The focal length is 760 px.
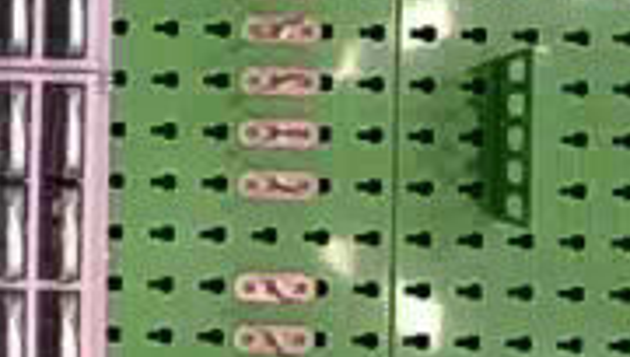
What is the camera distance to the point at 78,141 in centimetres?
55.6

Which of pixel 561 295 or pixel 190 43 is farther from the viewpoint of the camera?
pixel 561 295

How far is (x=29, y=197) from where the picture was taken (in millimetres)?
555

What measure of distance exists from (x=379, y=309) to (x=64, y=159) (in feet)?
1.162

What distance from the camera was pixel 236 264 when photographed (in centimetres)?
74.0

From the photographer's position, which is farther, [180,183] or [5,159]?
[180,183]

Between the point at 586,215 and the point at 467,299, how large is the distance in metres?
0.141

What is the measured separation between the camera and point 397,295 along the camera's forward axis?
77.1 cm

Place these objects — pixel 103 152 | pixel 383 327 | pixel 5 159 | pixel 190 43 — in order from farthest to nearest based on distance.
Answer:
1. pixel 383 327
2. pixel 190 43
3. pixel 103 152
4. pixel 5 159

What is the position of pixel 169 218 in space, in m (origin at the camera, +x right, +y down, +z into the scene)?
(-0.142, 0.039, 0.726)

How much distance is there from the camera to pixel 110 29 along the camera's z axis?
2.197 ft

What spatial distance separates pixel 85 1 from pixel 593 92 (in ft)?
1.646

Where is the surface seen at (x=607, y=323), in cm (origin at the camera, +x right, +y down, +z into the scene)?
(27.2, 13.8, 80.8)

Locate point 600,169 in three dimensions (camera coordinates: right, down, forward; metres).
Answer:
(0.267, -0.011, 0.801)

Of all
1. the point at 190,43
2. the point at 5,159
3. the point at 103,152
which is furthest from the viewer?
the point at 190,43

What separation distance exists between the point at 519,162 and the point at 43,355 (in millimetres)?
452

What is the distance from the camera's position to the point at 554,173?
0.727 meters

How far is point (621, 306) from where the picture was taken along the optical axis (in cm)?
81.0

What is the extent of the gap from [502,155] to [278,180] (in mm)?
210

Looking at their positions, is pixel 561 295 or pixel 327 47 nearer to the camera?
pixel 327 47

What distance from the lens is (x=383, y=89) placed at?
761 mm

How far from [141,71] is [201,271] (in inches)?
7.96

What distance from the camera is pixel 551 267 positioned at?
31.34 inches
